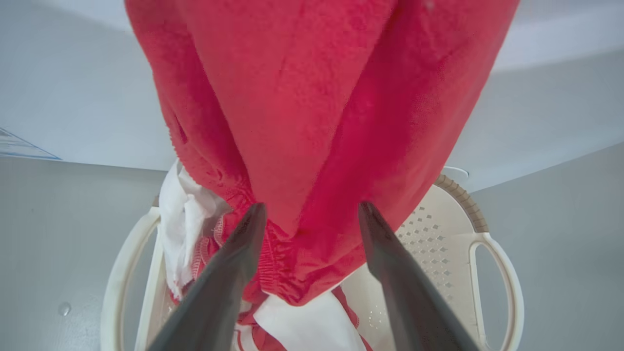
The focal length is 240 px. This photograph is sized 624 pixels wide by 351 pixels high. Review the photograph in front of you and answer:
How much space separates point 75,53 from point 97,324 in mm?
311

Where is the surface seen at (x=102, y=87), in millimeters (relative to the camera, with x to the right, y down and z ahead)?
(-139, -54, 152)

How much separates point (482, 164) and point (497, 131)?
79 millimetres

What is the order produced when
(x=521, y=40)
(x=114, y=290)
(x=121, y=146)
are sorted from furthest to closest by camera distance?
(x=121, y=146), (x=114, y=290), (x=521, y=40)

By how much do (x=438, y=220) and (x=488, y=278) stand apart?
0.885 feet

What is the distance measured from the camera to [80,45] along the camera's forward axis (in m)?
0.123

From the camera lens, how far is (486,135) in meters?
0.188

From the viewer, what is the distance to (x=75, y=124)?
197mm

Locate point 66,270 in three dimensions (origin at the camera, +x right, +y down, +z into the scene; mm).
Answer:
(-302, 126, 276)

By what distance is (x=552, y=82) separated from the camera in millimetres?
130

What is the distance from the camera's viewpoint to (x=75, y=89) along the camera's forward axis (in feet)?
0.495

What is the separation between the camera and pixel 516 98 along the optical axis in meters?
0.144

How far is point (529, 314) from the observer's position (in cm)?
37.8

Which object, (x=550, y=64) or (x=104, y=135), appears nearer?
(x=550, y=64)

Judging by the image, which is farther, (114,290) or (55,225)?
(55,225)

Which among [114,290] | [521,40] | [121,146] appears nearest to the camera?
[521,40]

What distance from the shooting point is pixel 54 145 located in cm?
24.5

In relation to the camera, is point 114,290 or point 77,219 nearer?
point 114,290

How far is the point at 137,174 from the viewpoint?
0.329 meters

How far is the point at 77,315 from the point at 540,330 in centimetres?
67.9

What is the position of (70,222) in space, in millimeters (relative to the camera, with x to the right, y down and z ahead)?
(-313, 70, 294)

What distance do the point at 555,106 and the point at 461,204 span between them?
0.102m

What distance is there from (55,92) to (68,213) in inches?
9.12
